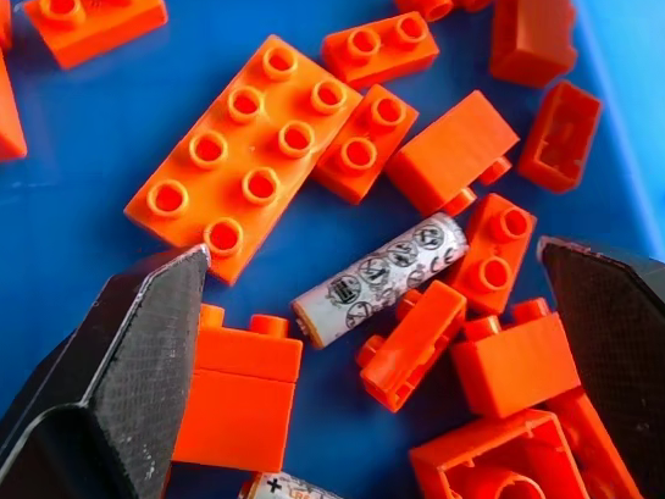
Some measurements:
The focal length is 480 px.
Query: Judging by depth only, is point (503, 428) nearer to the viewer than point (504, 155)? Return a boolean.
Result: true
Query: Point (393, 294) is it farther from camera than point (574, 189)? Return a boolean.
Result: false
Query: i need the depth for point (381, 326)
Measure in centimeters. Digits only.
Result: 13.2
Query: Checking: how far is point (354, 447) from my camera right now, in centimeters? Digits only.
Result: 12.4
